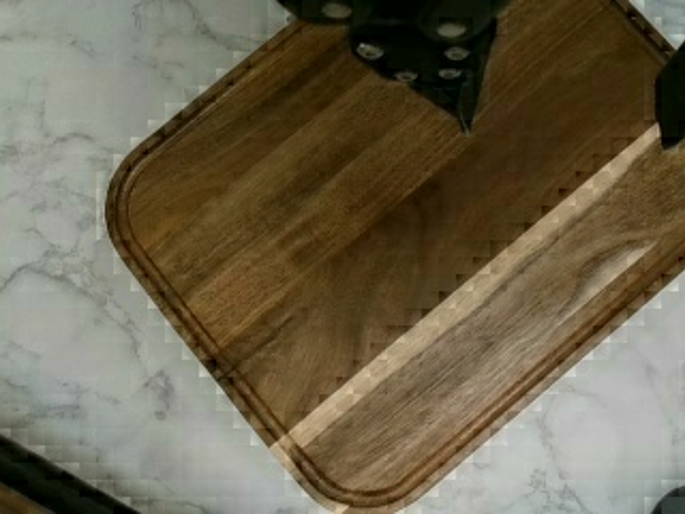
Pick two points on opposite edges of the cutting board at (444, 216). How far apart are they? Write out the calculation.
Real span: about 31.1 cm
Opposite edges: (286, 31), (570, 363)
Span in the image = sqrt((570 - 286)^2 + (363 - 31)^2) = 437 px
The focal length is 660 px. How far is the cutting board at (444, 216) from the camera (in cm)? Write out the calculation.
Depth = focal length * real span / span in the image = 660 * 31.1 / 437 = 47.0 cm
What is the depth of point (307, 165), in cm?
46.7
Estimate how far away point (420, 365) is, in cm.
44.7
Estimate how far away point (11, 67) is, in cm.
49.2
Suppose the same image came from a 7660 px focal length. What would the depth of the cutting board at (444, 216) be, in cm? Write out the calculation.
Depth = focal length * real span / span in the image = 7660 * 31.1 / 437 = 545.1 cm
